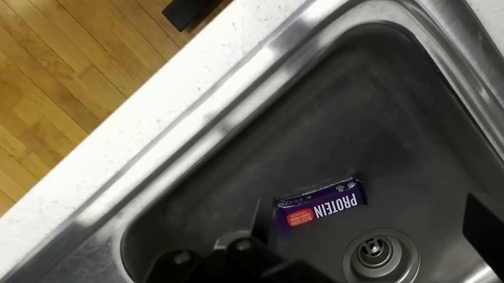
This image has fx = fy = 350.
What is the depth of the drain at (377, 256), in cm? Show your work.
True size ≈ 11.0 cm
Edge pixels: (343, 260), (417, 253)
Apparent size = √((417 - 343)² + (260 - 253)²) = 74 px
Depth = focal length · true size / apparent size = 350 · 11.0 / 74 = 52.0 cm
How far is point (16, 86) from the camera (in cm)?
110.0
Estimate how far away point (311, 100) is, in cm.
43.9
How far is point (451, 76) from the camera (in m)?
0.322
